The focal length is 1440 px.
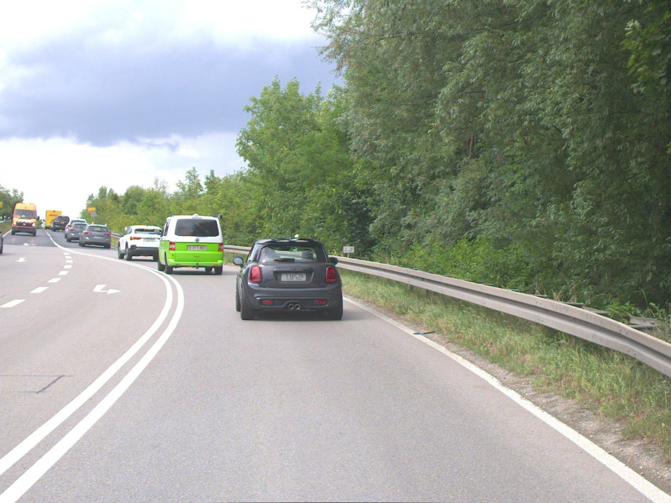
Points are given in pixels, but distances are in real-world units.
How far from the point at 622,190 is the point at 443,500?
13.6 m

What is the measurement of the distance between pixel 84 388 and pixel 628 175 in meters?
10.0

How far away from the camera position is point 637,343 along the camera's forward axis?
12607 mm

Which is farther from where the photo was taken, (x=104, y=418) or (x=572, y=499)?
(x=104, y=418)

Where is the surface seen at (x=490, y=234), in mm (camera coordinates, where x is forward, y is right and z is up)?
(37194, 4003, 452)

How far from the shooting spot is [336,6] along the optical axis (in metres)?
27.3

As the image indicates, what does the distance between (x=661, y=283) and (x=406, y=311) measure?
22.4 feet

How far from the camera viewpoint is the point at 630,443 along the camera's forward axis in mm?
10161

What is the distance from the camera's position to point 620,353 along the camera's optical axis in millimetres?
14344

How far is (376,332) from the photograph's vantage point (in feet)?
72.6

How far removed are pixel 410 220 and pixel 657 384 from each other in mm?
32939

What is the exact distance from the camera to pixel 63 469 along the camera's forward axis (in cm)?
920

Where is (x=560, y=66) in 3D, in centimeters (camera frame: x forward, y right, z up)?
(2174, 340, 279)

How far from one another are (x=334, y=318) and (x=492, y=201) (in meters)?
14.3

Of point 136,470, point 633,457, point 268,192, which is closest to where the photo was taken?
point 136,470

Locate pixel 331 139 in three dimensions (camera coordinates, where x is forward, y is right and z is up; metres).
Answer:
(52.23, -0.12, 4.04)

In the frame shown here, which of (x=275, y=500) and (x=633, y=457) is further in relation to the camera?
(x=633, y=457)

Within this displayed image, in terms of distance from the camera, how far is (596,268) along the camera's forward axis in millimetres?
22069

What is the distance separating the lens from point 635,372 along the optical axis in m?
12.8

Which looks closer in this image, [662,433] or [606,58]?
[662,433]

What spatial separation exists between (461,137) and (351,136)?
2708 cm

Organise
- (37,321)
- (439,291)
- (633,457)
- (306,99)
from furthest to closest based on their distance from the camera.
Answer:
1. (306,99)
2. (439,291)
3. (37,321)
4. (633,457)

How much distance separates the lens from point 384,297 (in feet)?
99.2
